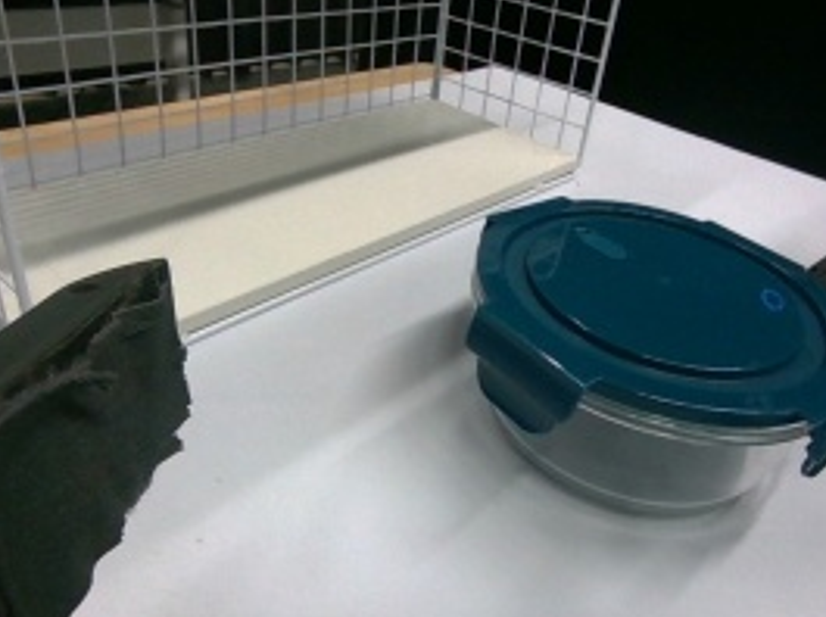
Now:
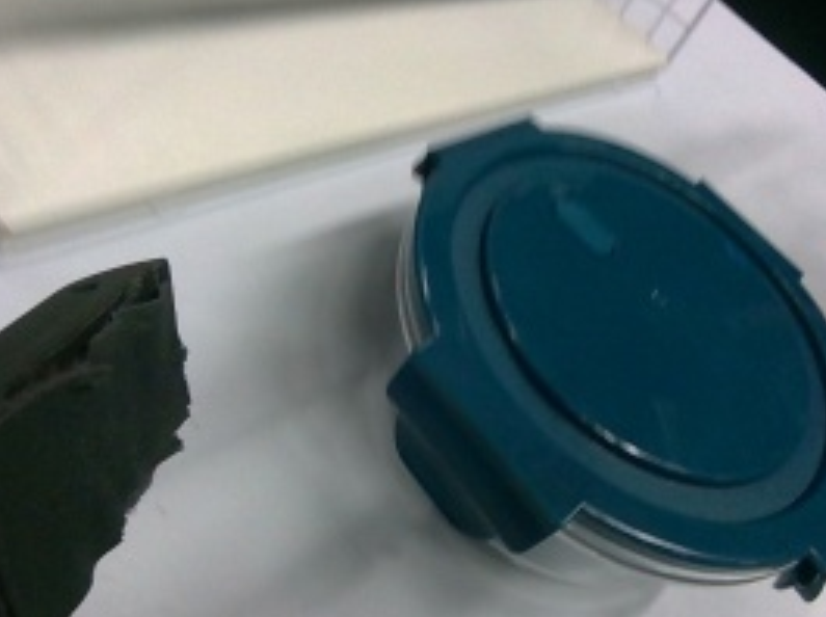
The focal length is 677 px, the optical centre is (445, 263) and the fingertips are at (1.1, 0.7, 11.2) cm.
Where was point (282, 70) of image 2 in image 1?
[256, 230]
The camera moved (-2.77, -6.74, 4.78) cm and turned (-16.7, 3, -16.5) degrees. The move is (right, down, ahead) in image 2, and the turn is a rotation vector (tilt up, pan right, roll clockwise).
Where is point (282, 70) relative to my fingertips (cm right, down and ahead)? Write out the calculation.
Match in image 1: (256, 230)
Lens distortion: small
With the camera's turn undone = (256, 230) rotated by (16.7, -3, 16.5) degrees = (251, -41)
Parallax in y = -41 - 70 = -111 px
Pixels from centre = -41 - 263 = -304 px
Depth = (focal length * move down - pixels from centre * move ahead) / parallax = (677 * (-6.74) - (-304) * 4.78) / (-111) = (-4562.98 - (-1453.12)) / (-111) = -3109.86 / (-111) = 28.0 cm
Right of the camera = (x - centre x) * depth / focal length = (282 - 445) * 28.0 / 677 = -6.7 cm
Down from the camera = (y - centre y) * depth / focal length = (70 - 263) * 28.0 / 677 = -8.0 cm
From the fingertips = (right, down, depth) - fingertips = (-6.7, -8.0, 28.0) - (1.1, 0.7, 11.2) = (-7.8, -8.7, 16.8) cm
Between the fingers? no
